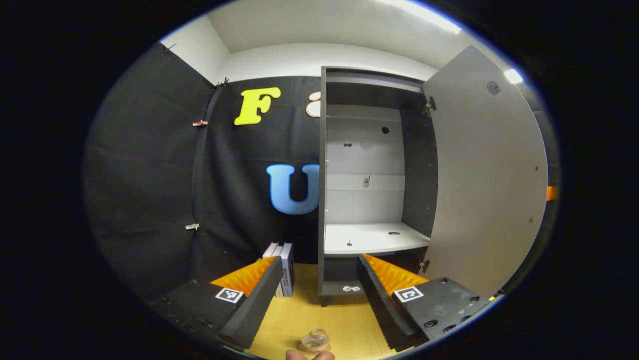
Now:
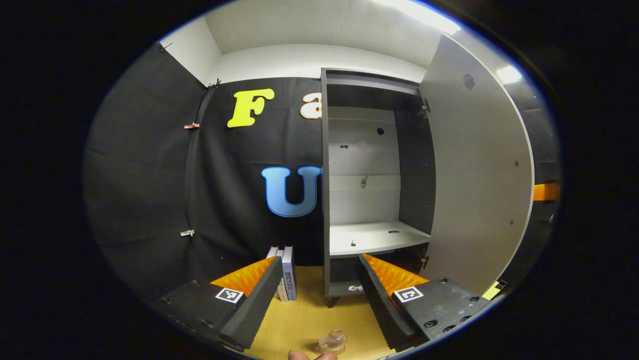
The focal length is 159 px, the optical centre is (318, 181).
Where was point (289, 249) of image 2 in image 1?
[289, 245]
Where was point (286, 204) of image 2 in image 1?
[289, 201]
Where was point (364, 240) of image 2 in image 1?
[362, 240]
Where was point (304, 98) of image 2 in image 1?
[310, 96]
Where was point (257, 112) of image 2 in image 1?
[264, 110]
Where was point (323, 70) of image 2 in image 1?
[324, 68]
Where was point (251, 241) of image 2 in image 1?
[254, 237]
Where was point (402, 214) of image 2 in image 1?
[405, 215]
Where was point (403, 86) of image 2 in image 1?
[406, 84]
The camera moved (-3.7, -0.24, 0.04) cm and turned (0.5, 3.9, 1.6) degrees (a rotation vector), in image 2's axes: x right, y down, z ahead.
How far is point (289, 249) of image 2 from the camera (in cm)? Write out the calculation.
In image 1: (289, 245)
Lens distortion: too large to triangulate
Estimated depth ≈ 58.6 cm
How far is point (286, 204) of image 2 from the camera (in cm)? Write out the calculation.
In image 1: (289, 201)
Lens distortion: small
With the camera's turn undone = (289, 201) rotated by (-0.5, -3.9, -1.6) degrees = (278, 204)
Disparity in x = 278 − 286 = -8 px, too small to triangulate
Estimated depth ≈ 82.9 cm
